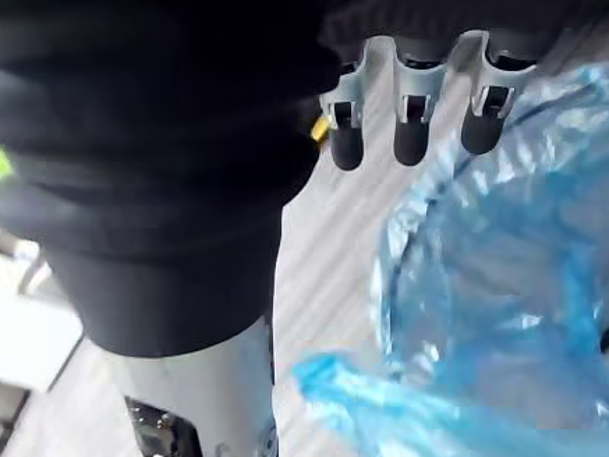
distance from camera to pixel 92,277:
6.5cm.
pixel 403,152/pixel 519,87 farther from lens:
Pixel 403,152.
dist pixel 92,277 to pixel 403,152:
14.2cm.
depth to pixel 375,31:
6.8cm.
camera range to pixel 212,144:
5.3cm.
